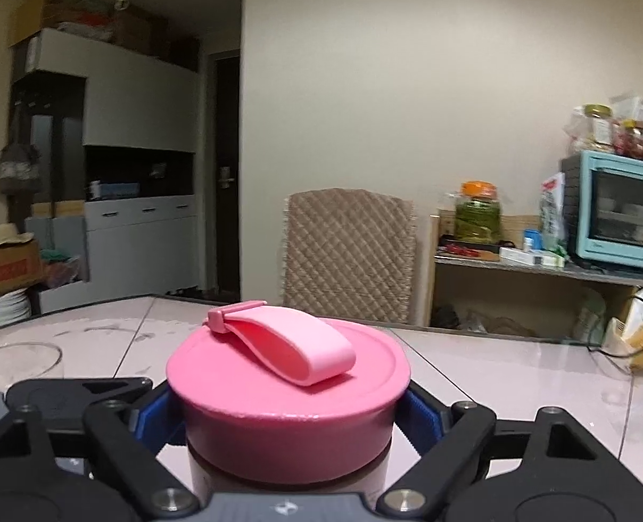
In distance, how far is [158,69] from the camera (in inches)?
95.72

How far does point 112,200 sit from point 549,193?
2.325m

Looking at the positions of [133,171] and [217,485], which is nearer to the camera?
[217,485]

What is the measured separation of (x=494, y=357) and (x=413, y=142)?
0.921 meters

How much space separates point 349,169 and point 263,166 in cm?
33.1

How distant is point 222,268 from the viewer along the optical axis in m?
3.182

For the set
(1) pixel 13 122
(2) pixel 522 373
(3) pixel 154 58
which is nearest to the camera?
(2) pixel 522 373

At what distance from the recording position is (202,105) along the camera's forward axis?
2939mm

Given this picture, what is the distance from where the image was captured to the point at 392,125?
1.254 m

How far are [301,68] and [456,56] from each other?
0.551 meters

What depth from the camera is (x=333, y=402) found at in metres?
0.108

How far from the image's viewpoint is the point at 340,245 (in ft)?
4.017

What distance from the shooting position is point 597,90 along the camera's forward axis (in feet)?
3.259

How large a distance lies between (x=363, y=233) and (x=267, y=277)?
1.496 ft

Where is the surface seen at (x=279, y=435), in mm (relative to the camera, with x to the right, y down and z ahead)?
(-11, 47, 99)

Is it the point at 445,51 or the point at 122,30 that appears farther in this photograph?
the point at 122,30

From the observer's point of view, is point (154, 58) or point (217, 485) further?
point (154, 58)

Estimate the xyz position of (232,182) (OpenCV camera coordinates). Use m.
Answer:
(-0.692, -0.626, 3.052)

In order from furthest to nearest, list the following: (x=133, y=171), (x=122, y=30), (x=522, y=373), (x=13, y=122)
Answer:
1. (x=133, y=171)
2. (x=122, y=30)
3. (x=13, y=122)
4. (x=522, y=373)

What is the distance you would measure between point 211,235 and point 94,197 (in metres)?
1.101

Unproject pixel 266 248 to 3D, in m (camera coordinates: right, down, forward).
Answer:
(-0.204, -0.048, 1.472)

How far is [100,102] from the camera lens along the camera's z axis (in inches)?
79.31

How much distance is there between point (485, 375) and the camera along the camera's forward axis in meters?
0.425
